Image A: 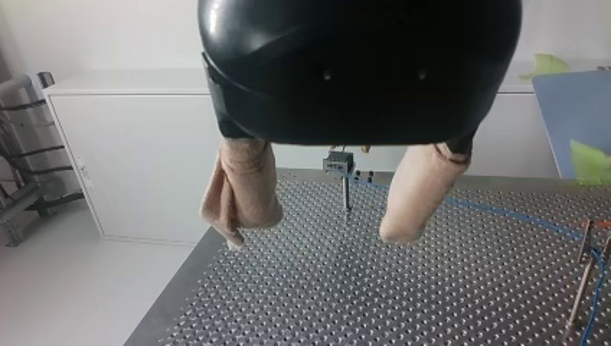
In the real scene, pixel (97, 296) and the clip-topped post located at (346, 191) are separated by 1.26 m, point to point.
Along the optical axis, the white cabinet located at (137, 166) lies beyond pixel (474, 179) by 0.79 m.
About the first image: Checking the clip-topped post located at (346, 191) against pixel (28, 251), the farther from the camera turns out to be pixel (28, 251).
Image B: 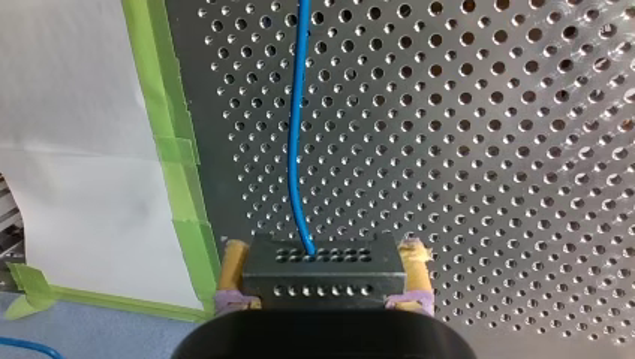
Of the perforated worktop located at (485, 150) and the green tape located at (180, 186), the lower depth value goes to the perforated worktop.
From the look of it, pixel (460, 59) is 0.30 m from the camera.
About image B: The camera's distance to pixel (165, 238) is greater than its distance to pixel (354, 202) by 0.09 m.
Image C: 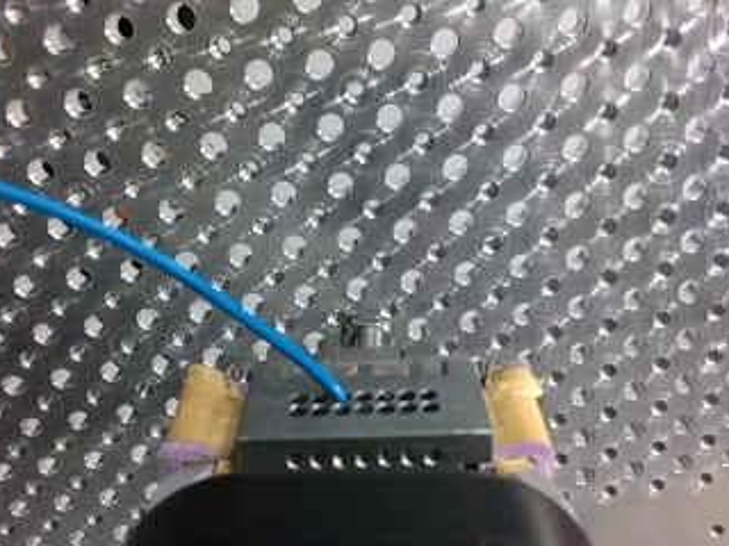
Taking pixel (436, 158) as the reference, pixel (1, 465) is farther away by 0.05 m.
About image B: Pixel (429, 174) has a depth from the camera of 0.35 m.
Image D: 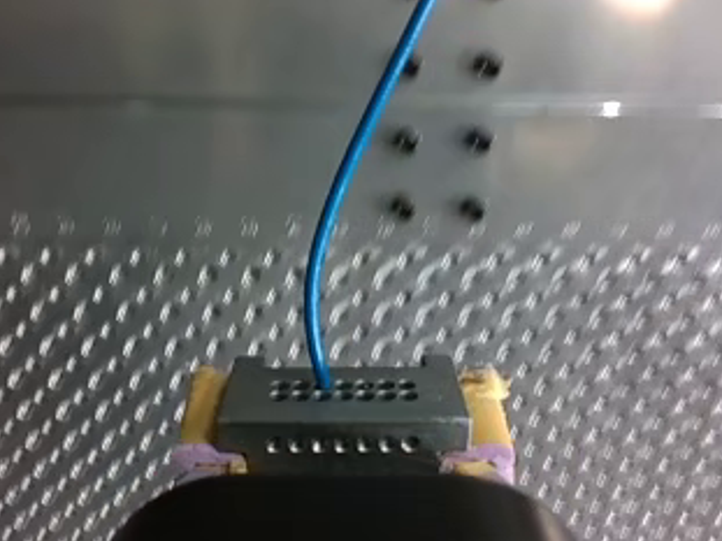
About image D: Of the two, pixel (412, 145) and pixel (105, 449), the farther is pixel (105, 449).
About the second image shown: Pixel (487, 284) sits 0.39 m from the camera.
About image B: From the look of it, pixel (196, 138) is 0.40 m from the camera.
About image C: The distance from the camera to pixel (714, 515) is 0.30 m.
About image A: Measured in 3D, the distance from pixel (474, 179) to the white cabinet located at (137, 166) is 1.30 m.
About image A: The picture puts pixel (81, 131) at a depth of 1.69 m.
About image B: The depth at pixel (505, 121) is 0.31 m.
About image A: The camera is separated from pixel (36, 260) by 1.88 m.
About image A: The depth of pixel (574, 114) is 1.08 m.
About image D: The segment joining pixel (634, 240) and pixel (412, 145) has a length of 0.11 m.
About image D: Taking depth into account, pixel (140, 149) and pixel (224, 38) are 0.06 m apart.
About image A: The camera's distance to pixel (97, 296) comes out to 1.66 m.
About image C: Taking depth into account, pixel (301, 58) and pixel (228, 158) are 0.04 m apart.
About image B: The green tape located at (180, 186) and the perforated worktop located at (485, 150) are 0.27 m apart.
